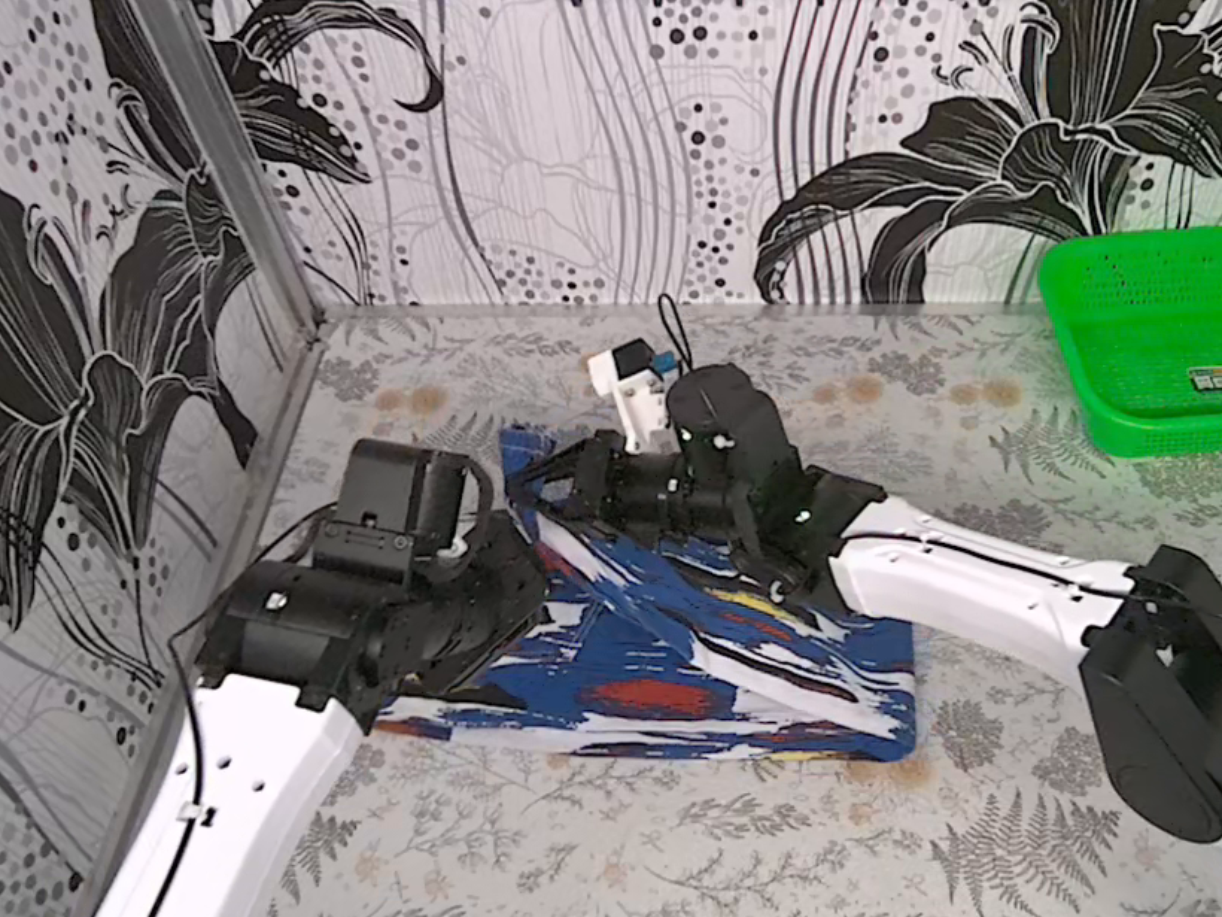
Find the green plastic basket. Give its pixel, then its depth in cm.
(1164, 346), 119.4 cm
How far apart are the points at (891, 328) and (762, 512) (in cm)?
56.1
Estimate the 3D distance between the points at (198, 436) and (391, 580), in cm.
64.1
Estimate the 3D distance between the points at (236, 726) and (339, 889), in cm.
46.1
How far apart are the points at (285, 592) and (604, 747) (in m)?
0.461
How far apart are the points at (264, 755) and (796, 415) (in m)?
0.747
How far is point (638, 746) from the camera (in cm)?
90.6
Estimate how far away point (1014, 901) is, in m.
0.835
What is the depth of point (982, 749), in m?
0.911
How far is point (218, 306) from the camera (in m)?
1.113
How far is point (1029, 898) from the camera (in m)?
0.837
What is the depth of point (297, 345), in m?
1.279
